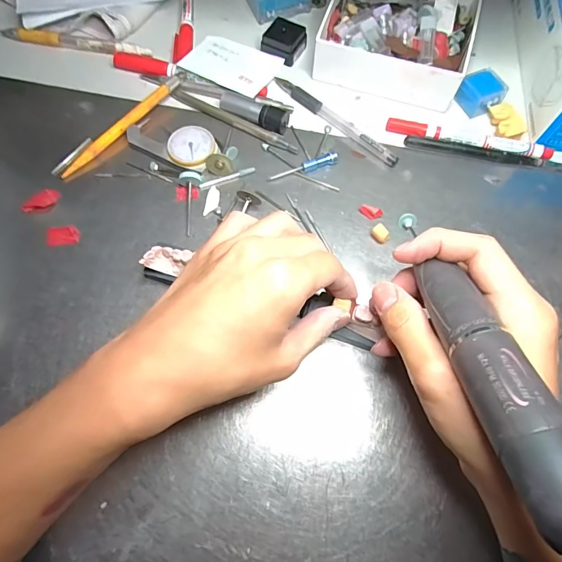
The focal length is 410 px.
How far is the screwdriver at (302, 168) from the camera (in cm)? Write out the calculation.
Edge pixels: (268, 179), (338, 156)
Physical span parallel to the image plane: about 5.9 cm
Apparent span = sqrt((338 - 268)^2 + (179 - 156)^2) = 74 px
Depth = focal length * physical span / apparent span = 410 * 5.9 / 74 = 32.7 cm
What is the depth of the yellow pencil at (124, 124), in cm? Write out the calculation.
Edge pixels: (61, 177), (179, 77)
Physical span parallel to the image plane: about 12.8 cm
Apparent span = sqrt((179 - 61)^2 + (177 - 77)^2) = 155 px
Depth = focal length * physical span / apparent span = 410 * 12.8 / 155 = 33.9 cm
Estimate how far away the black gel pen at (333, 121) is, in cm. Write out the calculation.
Edge pixels: (274, 78), (396, 164)
Physical span parallel to the image plane: about 12.7 cm
Apparent span = sqrt((396 - 274)^2 + (164 - 78)^2) = 149 px
Depth = focal length * physical span / apparent span = 410 * 12.7 / 149 = 34.9 cm
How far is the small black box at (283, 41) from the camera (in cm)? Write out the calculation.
Edge pixels: (266, 29), (303, 51)
Physical span parallel to the image plane: about 4.0 cm
Apparent span = sqrt((303 - 266)^2 + (51 - 29)^2) = 43 px
Depth = focal length * physical span / apparent span = 410 * 4.0 / 43 = 38.1 cm
